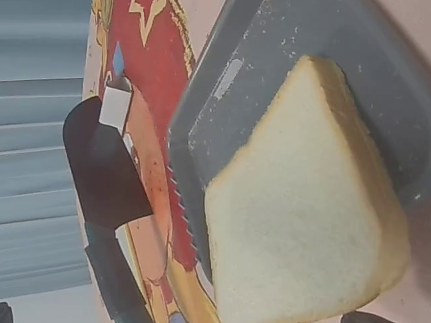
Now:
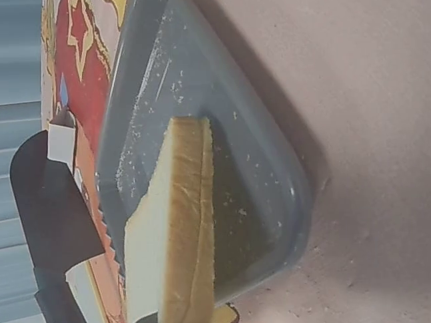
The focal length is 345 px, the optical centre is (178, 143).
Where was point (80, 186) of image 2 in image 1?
[130, 150]
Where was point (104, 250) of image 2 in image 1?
[154, 211]
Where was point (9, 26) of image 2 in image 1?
[49, 2]
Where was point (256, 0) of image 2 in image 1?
out of view
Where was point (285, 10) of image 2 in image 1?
out of view
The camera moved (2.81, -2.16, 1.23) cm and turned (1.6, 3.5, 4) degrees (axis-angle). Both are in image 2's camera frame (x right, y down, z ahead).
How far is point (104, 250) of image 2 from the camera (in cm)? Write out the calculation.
Match in image 1: (154, 211)
Lens distortion: small
Corrected for the turn = (154, 211) rotated by (-1.6, -3.5, -4) degrees = (138, 224)
Parallax in x = 138 - 104 = 34 px
Pixels from centre = 138 - 178 = -40 px
Depth = (focal length · move right - pixels from centre · move ahead) / parallax = (345 · 2.81 - (-40) · 1.23) / 34 = (969.45 - (-49.2)) / 34 = 1018.65 / 34 = 30.0 cm
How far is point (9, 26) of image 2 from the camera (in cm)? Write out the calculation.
Match in image 1: (49, 2)
Lens distortion: too large to triangulate
Depth ≈ 94.7 cm
